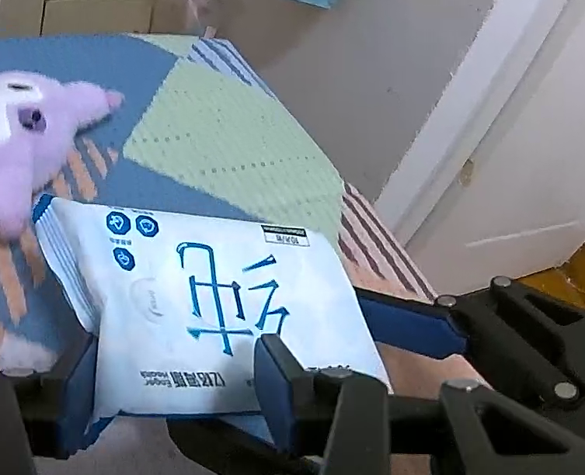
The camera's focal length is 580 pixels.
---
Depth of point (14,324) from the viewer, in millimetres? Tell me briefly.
The z-distance from the camera to point (14,324) is 203 millimeters.
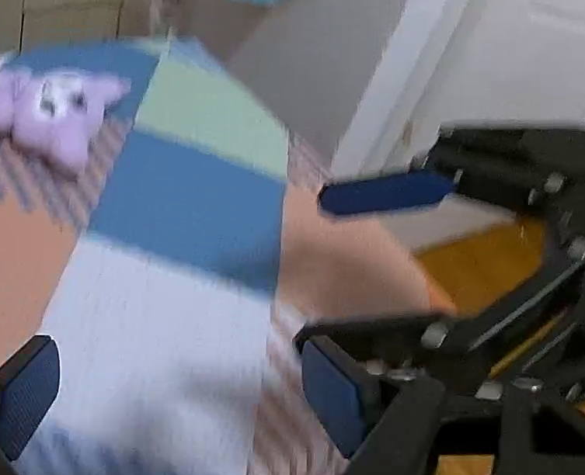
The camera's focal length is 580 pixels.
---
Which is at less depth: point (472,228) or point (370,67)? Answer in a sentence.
Between point (370,67) and point (472,228), the nearer to the camera turns out to be point (370,67).
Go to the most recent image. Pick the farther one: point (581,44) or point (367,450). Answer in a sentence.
Of the two, point (581,44) and point (367,450), the farther is point (581,44).
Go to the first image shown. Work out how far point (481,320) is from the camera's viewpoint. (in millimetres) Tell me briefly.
Point (481,320) has a depth from the camera of 193 millimeters.
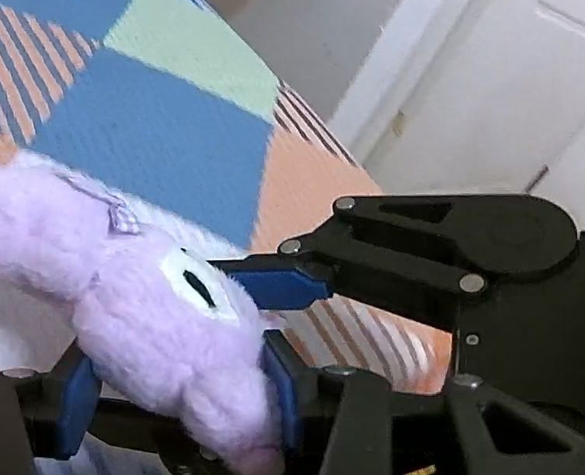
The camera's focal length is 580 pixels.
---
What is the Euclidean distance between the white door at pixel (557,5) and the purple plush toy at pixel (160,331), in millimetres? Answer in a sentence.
Measured point to point, the white door at pixel (557,5) and the purple plush toy at pixel (160,331) are 1064 millimeters apart.
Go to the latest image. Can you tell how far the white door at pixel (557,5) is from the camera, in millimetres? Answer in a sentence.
The z-distance from the camera to the white door at pixel (557,5) is 935 millimeters.
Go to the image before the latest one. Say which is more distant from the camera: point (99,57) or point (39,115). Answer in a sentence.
Looking at point (99,57) and point (39,115), the one further back is point (99,57).
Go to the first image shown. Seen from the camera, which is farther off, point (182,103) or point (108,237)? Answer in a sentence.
Between point (182,103) and point (108,237), the object deeper in the scene is point (182,103).
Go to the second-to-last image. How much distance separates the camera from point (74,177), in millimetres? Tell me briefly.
Point (74,177) appears at a camera distance of 358 millimeters.
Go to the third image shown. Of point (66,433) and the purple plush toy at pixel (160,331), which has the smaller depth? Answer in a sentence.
Weighing point (66,433) against the purple plush toy at pixel (160,331) for camera distance, the nearer is point (66,433).
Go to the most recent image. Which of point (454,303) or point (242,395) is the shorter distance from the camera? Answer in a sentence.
Of the two, point (454,303) and point (242,395), the one nearest the camera is point (242,395).
